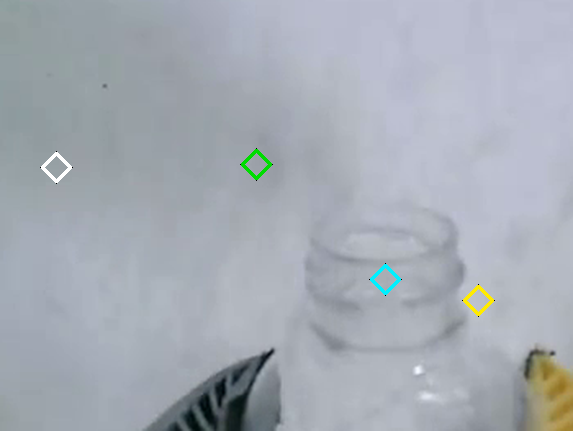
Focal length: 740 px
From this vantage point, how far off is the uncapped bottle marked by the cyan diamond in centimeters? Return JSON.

{"answer_cm": 15.9}

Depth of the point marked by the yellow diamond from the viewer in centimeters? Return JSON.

{"answer_cm": 17.1}

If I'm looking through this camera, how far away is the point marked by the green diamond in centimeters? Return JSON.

{"answer_cm": 16.9}

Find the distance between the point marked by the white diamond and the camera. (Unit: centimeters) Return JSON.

{"answer_cm": 17.1}

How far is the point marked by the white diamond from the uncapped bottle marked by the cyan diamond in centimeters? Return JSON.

{"answer_cm": 7.7}

